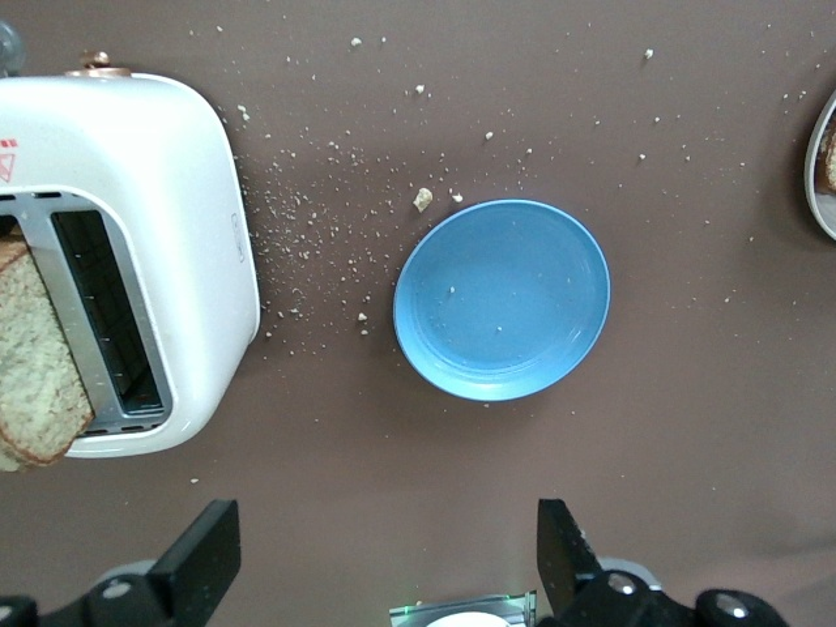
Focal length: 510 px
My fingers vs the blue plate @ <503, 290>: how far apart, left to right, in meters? 0.08 m to the right
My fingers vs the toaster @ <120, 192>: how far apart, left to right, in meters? 0.14 m to the left
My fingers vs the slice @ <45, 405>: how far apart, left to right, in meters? 0.19 m to the left
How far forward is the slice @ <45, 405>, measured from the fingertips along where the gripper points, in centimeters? about 10 cm
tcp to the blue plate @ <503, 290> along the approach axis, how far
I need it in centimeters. about 31 cm
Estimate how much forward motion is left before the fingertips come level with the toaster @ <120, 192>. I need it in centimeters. about 10 cm
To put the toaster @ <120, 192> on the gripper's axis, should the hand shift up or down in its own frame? up
